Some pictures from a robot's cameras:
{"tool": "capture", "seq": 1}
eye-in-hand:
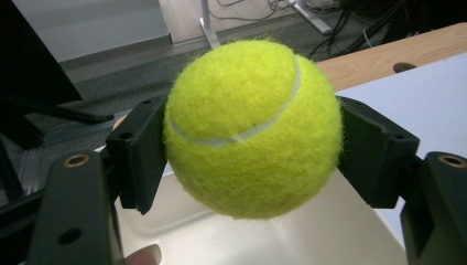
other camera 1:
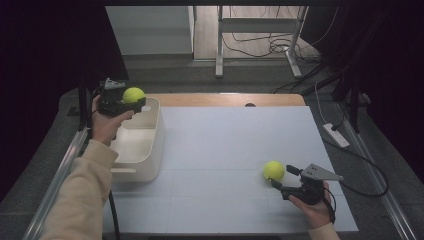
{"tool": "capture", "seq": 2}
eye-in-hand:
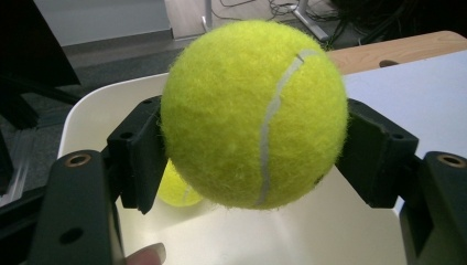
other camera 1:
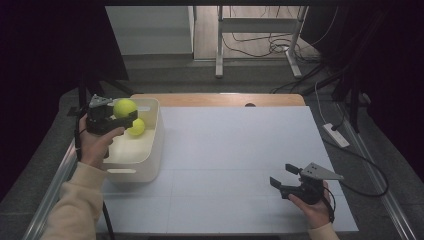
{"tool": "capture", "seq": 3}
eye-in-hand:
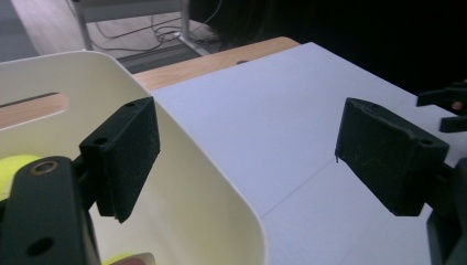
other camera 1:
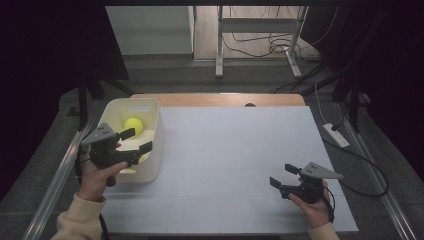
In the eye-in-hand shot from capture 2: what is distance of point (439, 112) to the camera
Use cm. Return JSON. {"answer_cm": 39.3}
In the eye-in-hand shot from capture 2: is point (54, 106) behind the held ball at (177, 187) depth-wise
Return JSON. {"answer": true}
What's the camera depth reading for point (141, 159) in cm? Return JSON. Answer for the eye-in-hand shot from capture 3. {"answer_cm": 8.7}
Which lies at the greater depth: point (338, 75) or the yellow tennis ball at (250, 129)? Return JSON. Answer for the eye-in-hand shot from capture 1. {"answer": "point (338, 75)"}
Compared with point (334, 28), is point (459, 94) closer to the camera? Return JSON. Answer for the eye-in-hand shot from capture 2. {"answer": true}
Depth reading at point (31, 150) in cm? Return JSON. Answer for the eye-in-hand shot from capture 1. {"answer_cm": 114.2}
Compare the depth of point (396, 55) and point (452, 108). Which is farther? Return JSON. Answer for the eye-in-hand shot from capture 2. {"answer": "point (396, 55)"}
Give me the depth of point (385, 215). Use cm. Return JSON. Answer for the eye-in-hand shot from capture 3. {"answer_cm": 31.6}
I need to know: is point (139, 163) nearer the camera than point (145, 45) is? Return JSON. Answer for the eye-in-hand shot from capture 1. {"answer": true}
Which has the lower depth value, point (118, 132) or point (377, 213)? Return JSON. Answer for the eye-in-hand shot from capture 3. {"answer": "point (118, 132)"}
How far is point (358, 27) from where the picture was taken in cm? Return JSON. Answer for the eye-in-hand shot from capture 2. {"answer_cm": 184.7}
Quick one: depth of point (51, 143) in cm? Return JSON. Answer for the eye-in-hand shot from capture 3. {"answer_cm": 26.4}
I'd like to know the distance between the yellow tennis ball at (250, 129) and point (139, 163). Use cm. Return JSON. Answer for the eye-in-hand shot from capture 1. {"answer_cm": 3.8}
